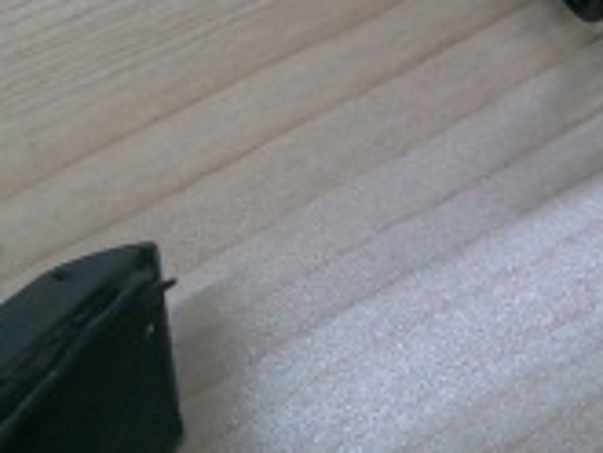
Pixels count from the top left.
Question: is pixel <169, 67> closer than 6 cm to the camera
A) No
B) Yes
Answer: A

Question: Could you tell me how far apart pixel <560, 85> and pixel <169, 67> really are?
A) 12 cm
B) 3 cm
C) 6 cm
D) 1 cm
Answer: C

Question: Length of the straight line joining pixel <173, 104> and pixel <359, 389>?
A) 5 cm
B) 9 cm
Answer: A

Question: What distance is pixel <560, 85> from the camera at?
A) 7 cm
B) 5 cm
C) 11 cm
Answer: C

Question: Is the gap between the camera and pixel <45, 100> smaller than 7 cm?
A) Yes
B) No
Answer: B

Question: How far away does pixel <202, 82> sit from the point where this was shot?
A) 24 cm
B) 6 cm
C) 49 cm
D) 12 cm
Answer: D

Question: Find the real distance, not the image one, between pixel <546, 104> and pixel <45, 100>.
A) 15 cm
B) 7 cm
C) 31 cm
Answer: B

